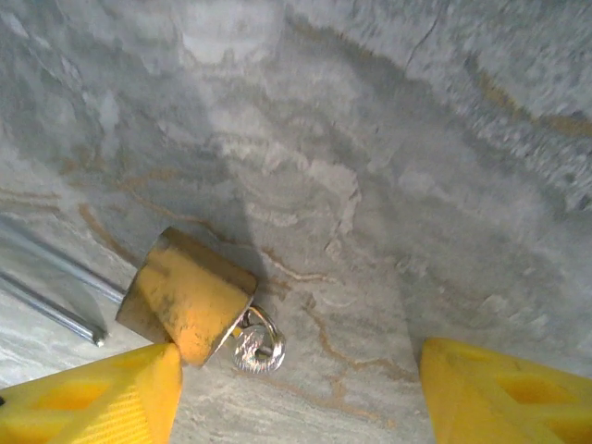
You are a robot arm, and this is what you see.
Please tell me the depth of point (374, 158) as seen from the camera. (Unit: millimeters) Just the number.
86

What is the distance between the camera and point (435, 53), in millimeters? Just the number.
80

Give the depth of point (385, 354) relative to the camera. (Unit: millimeters) Just the number.
96

Can you tell how far point (502, 71) is from the camera, in millimeters? Just the number.
79

Camera-to-point (129, 92) range, in millimeters? Just the number.
91

How far do you reckon point (309, 85) is from point (374, 158), in millimeters? Just the number.
23

